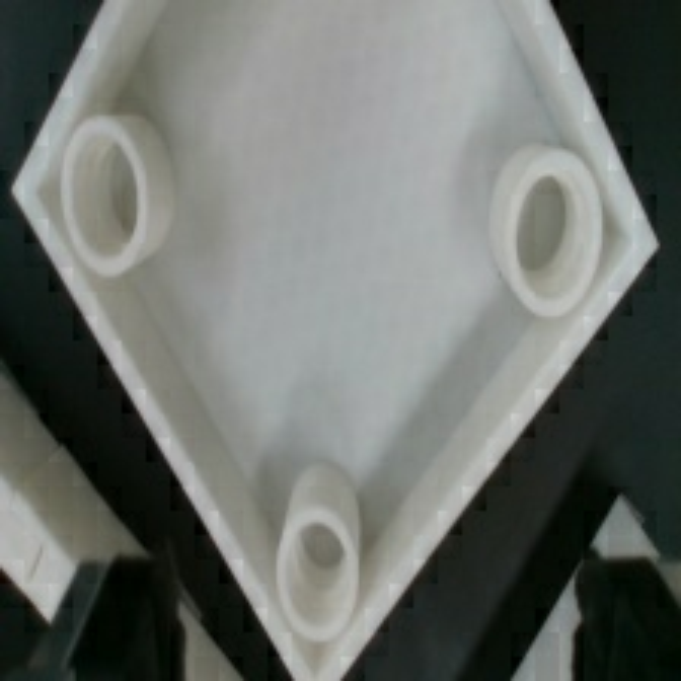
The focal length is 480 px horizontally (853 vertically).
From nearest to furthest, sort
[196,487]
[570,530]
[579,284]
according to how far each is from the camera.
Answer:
1. [579,284]
2. [196,487]
3. [570,530]

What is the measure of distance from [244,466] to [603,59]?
0.573ft

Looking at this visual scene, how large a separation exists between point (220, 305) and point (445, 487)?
10.3 centimetres

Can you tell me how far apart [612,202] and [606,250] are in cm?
1.0

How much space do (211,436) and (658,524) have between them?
0.195 m

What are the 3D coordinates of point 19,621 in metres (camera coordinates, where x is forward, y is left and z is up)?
(0.232, 0.157, -0.078)

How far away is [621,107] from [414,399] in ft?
0.340

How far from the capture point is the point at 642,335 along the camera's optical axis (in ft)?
0.655

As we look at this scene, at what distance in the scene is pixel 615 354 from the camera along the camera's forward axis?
0.659 feet

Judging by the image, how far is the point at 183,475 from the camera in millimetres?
190

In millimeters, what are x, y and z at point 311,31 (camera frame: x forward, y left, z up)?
(189, 13, 67)

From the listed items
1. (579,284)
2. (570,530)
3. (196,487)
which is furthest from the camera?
(570,530)

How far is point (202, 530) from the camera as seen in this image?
0.221 metres

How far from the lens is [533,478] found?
20.9 centimetres

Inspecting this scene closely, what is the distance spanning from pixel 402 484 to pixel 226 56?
125 millimetres

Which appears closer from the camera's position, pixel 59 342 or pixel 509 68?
pixel 509 68

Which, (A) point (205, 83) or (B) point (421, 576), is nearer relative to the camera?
(A) point (205, 83)

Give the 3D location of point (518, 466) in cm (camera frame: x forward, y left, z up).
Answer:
(20.9, -7.5, -3.2)

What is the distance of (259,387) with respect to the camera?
21.0cm

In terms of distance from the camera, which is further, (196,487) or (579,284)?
(196,487)

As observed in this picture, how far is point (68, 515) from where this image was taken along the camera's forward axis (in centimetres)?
20.3

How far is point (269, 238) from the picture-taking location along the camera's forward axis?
0.201m

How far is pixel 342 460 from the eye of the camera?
21.3cm
